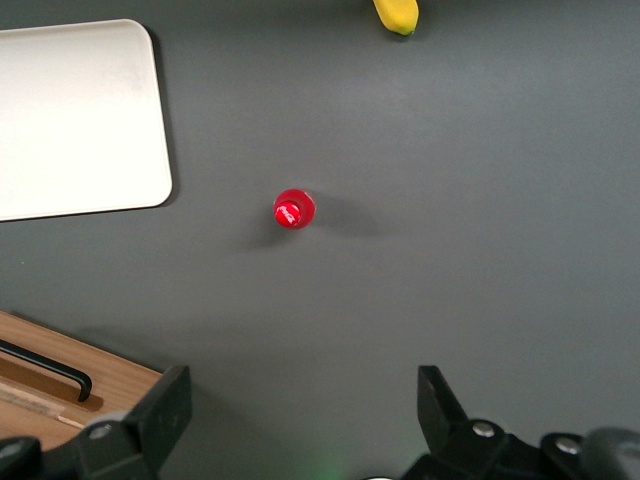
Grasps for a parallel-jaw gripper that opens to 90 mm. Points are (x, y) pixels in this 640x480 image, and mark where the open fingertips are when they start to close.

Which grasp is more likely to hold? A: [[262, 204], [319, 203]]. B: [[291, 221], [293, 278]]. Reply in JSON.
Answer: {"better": "A", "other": "finger_hits_object"}

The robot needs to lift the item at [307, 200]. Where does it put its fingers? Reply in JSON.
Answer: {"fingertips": [[255, 202], [327, 218]]}

